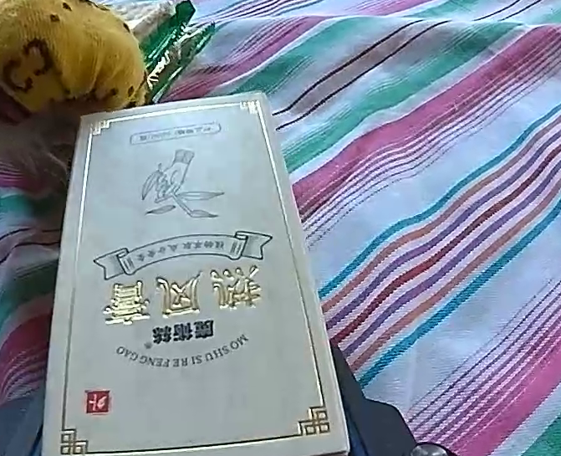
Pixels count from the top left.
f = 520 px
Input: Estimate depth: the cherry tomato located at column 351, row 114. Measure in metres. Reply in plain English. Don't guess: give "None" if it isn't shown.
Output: None
